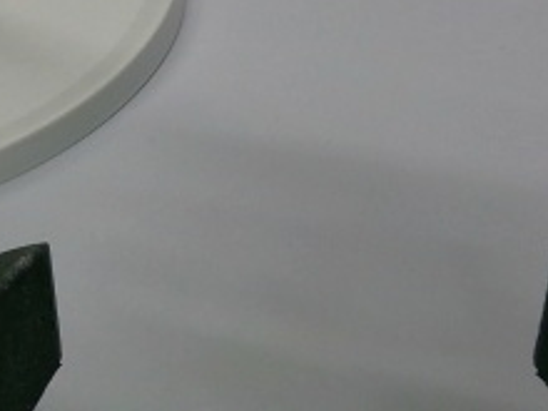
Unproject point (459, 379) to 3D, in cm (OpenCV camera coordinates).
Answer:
(4.1, 3.8, 11.9)

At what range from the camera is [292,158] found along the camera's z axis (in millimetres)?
160

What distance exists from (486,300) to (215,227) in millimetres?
70

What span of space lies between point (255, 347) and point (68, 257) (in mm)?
55

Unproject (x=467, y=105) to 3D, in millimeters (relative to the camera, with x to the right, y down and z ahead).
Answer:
(60, -31, 173)

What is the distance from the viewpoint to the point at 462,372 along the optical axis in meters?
0.120

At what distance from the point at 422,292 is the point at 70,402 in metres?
0.085

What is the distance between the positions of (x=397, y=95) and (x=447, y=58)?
26mm

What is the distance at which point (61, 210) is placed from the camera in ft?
0.486

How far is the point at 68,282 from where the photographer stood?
13.4cm

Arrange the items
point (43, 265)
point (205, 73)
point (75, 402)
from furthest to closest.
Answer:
point (205, 73) → point (75, 402) → point (43, 265)

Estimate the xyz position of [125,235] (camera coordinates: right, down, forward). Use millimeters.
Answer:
(-40, 8, 143)

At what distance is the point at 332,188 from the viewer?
15.2cm

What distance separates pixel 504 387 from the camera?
11.8 cm

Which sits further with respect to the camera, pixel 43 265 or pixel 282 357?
pixel 282 357

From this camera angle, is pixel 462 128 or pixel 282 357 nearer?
pixel 282 357

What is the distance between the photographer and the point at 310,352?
4.83 inches

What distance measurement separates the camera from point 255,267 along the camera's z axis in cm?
13.7

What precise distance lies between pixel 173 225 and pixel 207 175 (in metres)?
0.020

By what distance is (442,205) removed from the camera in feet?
0.487

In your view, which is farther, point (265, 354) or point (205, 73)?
point (205, 73)

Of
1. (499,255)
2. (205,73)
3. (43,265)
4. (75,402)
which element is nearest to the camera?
(43,265)

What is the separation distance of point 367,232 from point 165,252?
5.3cm
